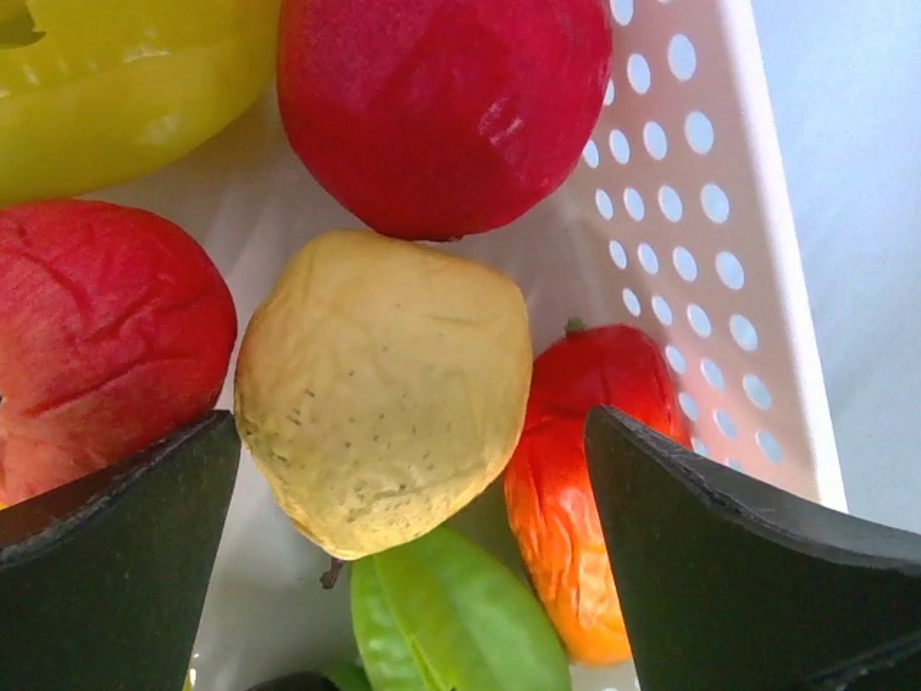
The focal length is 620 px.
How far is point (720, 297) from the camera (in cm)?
14.0
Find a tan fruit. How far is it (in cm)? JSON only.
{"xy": [386, 356], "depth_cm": 12.5}
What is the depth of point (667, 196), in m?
0.144
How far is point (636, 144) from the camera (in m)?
0.147
